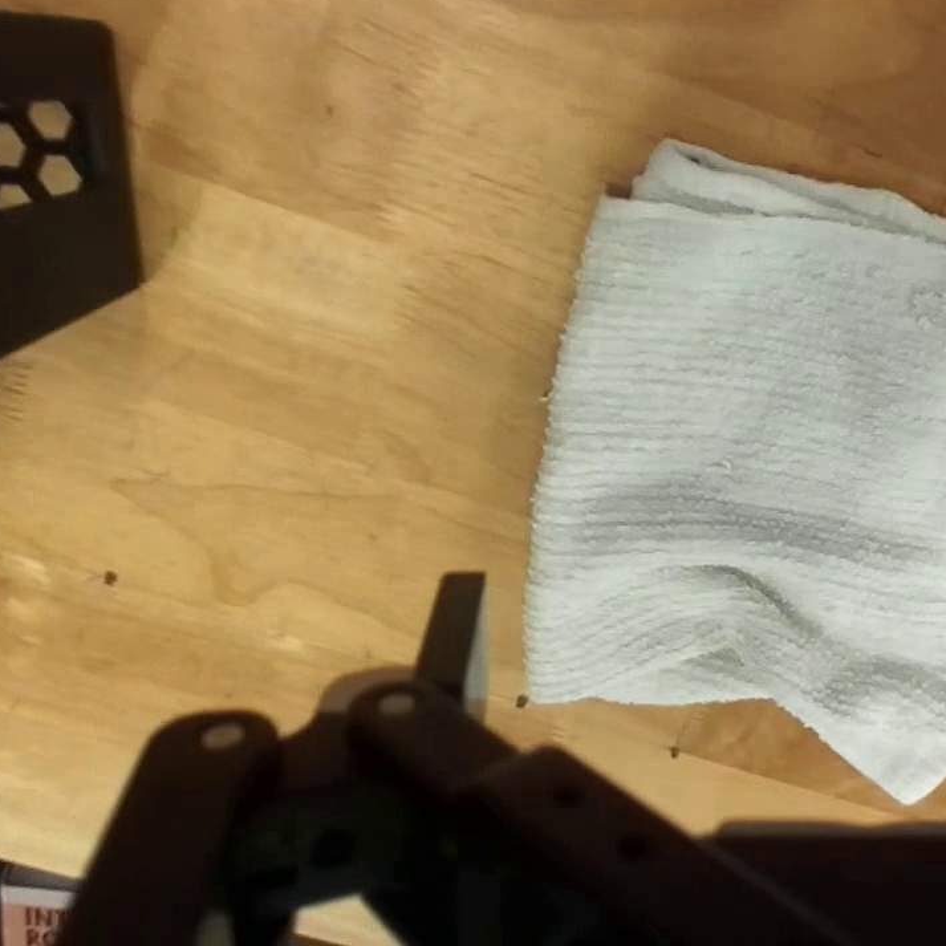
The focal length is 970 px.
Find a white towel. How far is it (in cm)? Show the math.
Pixel: (843, 402)
Edge pixels: (793, 716), (929, 215)
Apparent size = sqrt((929 - 793)^2 + (716 - 215)^2) = 519 px
Actual size ≈ 18.5 cm
Depth = focal length * actual size / apparent size = 970 * 18.5 / 519 = 34.6 cm
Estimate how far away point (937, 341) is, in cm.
32.7
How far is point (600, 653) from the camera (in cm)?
35.8
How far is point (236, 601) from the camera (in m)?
0.365
